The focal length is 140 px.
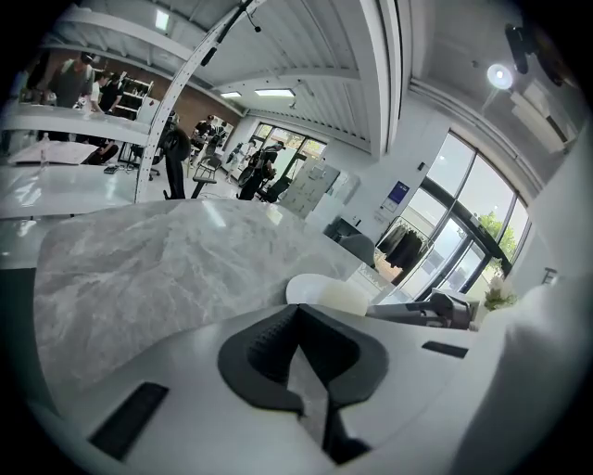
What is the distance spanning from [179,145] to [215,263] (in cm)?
93.3

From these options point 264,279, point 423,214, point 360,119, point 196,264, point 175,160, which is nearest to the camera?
point 196,264

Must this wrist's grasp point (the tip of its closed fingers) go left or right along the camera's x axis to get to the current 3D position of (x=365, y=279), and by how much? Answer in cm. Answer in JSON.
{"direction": "right", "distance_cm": 21.0}

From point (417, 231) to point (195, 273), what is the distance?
371.5 centimetres

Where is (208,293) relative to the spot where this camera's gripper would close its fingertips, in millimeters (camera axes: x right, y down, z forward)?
(-93, 1, 10)

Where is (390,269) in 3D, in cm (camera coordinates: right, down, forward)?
(225.2, 75.2, 296.1)

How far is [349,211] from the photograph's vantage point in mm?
3069

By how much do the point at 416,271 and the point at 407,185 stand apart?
78.73 inches

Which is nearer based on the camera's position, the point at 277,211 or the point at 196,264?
the point at 196,264

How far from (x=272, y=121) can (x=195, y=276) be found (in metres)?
5.561

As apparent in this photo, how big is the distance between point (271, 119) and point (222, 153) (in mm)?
2265

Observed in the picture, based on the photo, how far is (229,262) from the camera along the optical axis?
170mm

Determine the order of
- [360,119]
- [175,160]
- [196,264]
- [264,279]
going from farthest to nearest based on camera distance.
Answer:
[360,119] > [175,160] > [264,279] > [196,264]

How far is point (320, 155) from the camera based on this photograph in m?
3.343

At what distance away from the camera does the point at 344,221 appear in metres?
2.973

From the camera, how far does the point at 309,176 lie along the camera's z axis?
3.055 meters

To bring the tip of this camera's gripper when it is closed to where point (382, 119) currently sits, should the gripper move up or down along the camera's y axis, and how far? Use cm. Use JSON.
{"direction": "up", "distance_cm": 179.6}

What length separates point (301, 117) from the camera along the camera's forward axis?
10.889ft

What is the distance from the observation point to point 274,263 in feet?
0.742

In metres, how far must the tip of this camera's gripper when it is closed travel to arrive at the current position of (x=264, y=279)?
0.087

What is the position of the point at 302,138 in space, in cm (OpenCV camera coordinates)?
(18.8, -304.1, 377.5)

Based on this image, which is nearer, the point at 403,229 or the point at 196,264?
the point at 196,264

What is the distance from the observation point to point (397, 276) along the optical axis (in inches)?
113.98

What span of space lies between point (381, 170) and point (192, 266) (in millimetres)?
3604

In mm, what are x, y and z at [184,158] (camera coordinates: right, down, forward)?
(-641, -460, 618)

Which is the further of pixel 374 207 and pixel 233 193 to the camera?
pixel 233 193

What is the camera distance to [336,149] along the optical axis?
10.201ft
